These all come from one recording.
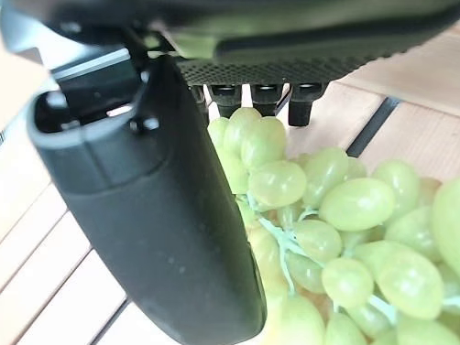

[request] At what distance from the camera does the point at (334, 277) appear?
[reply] Roughly 10.4 cm
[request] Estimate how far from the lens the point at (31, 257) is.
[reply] Roughly 26.5 cm
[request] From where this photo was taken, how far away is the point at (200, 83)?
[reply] Roughly 8.3 cm
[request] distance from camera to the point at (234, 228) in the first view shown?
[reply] Roughly 6.9 cm
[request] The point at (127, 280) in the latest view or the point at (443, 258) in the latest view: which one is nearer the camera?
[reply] The point at (127, 280) in the latest view
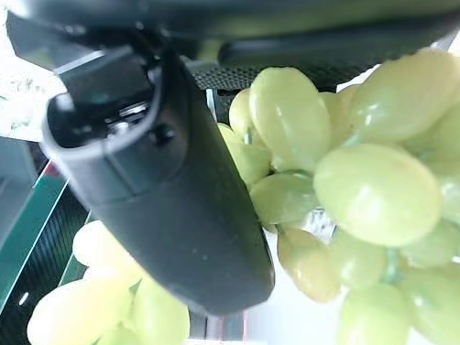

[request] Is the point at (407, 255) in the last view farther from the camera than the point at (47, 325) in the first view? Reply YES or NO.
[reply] NO
